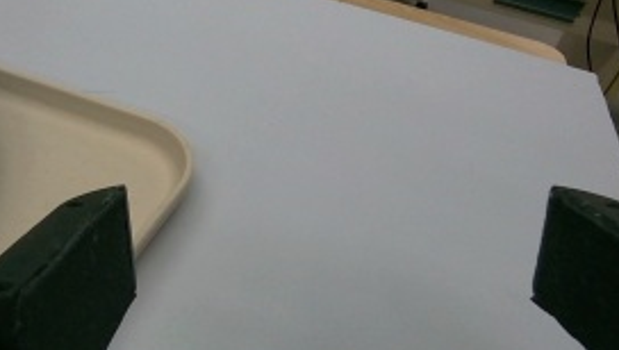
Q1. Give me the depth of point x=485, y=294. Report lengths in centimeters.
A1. about 19.7 cm

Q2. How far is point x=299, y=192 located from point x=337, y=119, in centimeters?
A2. about 6.6 cm

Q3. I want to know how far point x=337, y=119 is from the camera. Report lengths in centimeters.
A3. about 27.1 cm

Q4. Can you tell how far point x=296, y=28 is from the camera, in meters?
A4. about 0.350 m

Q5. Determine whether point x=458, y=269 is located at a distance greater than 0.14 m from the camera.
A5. yes

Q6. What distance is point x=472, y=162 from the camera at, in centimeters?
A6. about 26.3 cm

